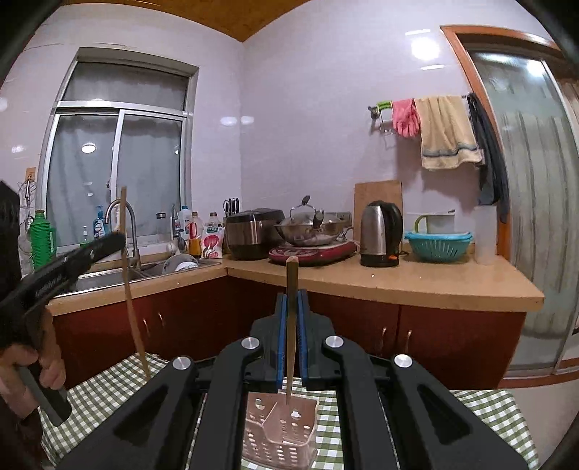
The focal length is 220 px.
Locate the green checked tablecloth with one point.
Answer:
[481, 409]

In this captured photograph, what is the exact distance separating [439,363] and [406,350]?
0.365 feet

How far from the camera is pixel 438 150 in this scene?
0.767 metres

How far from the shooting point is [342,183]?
117.5cm

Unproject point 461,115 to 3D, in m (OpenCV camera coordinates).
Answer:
(0.759, -0.575, 0.637)

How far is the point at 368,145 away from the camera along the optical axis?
41.12 inches

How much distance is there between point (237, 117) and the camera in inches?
64.58

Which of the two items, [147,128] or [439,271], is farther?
[147,128]

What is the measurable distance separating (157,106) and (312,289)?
177.5 cm

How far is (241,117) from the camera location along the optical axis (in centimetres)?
164.7

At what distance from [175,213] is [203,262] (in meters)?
0.426

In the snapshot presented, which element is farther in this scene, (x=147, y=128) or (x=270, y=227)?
(x=147, y=128)

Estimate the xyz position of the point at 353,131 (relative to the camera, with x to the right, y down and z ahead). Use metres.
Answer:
(0.343, -0.623, 1.085)

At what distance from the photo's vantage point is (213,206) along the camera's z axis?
5.030ft

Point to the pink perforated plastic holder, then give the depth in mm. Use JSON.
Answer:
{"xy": [280, 430], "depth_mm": 251}

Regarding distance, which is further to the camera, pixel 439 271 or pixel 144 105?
pixel 144 105

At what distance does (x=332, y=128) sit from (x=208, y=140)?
0.921 metres

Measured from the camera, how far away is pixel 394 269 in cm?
68.5

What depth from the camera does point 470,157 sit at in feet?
2.084
